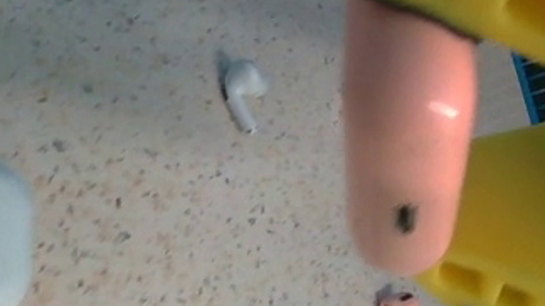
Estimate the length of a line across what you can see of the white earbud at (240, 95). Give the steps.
Actual size ≈ 2.6 cm
Endpoints: (234, 120), (250, 63)
Apparent size = sqrt((250 - 234)^2 + (120 - 63)^2) = 59 px
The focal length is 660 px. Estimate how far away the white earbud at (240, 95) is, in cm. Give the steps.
Depth = focal length * actual size / apparent size = 660 * 2.6 / 59 = 29.1 cm
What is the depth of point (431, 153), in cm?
10.0
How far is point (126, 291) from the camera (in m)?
0.221
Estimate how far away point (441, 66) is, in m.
0.096
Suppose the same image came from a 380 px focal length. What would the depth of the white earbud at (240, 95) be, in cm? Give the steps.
Depth = focal length * actual size / apparent size = 380 * 2.6 / 59 = 16.7 cm
